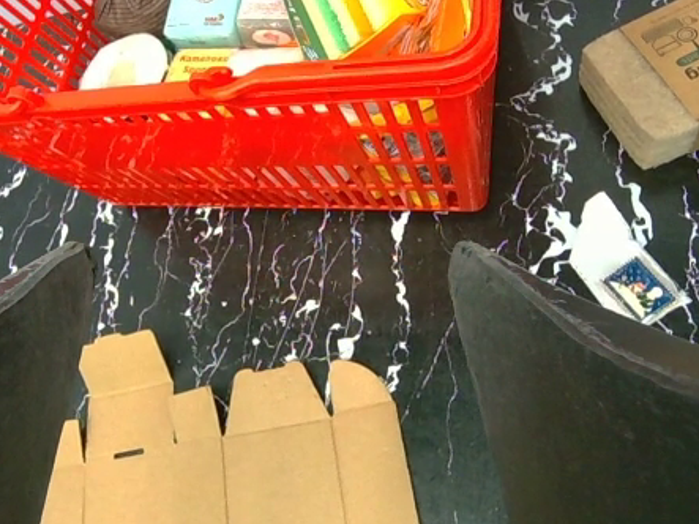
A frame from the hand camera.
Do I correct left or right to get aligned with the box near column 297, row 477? right
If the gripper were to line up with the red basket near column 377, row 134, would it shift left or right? right
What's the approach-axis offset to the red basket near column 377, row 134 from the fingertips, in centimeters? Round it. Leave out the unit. 19
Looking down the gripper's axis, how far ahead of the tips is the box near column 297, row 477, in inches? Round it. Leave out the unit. 2
